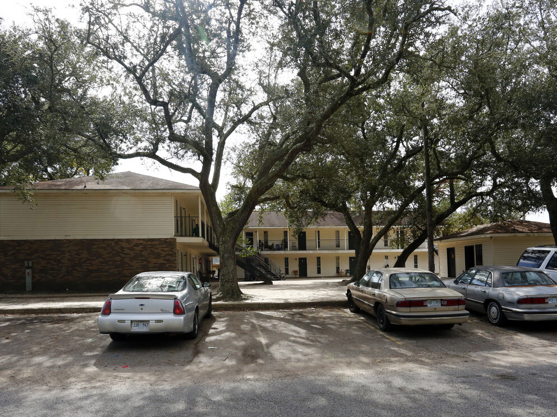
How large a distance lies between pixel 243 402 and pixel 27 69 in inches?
527

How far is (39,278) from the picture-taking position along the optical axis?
67.3 feet

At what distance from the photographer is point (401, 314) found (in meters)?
8.85

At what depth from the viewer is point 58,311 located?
12.9 metres

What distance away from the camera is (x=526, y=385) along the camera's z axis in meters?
5.71

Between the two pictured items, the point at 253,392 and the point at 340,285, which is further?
the point at 340,285

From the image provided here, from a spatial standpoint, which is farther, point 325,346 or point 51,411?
point 325,346

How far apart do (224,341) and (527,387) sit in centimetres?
557

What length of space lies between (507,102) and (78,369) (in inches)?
619

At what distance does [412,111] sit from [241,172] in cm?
934

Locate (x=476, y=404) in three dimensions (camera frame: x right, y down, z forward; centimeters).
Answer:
(231, 229, 498)

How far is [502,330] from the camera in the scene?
970 centimetres

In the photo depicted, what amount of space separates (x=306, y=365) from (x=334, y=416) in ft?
8.35

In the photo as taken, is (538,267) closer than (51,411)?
No

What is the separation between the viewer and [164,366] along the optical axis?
282 inches

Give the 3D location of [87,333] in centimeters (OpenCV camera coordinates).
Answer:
(-432, 284, 993)

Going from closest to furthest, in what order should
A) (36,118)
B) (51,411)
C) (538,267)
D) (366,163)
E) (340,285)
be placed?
1. (51,411)
2. (538,267)
3. (36,118)
4. (366,163)
5. (340,285)

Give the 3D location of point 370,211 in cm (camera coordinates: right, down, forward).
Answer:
(494, 14, 2302)

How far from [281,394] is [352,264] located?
38.7 m

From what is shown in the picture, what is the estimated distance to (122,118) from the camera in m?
15.7

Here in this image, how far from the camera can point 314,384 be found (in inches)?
237

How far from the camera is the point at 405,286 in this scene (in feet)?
31.6

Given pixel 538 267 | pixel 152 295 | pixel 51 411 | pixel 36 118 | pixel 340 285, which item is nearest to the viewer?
pixel 51 411
